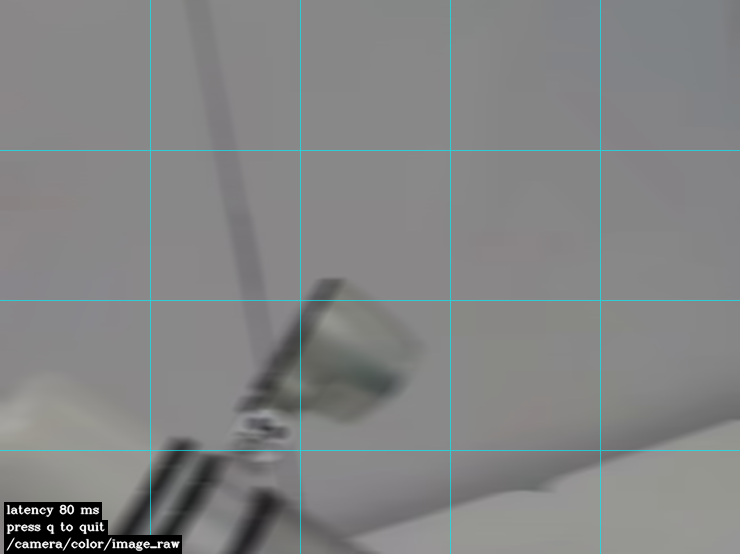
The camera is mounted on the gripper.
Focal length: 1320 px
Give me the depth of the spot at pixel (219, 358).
0.857 meters.
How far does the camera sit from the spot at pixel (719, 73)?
0.957 meters.
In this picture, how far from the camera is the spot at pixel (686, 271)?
0.975 meters.
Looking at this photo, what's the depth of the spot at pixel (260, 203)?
0.854 meters.
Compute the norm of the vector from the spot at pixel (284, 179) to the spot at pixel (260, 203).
0.022 meters.
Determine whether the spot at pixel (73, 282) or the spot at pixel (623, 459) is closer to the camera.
The spot at pixel (73, 282).
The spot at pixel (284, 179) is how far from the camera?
0.857 meters.
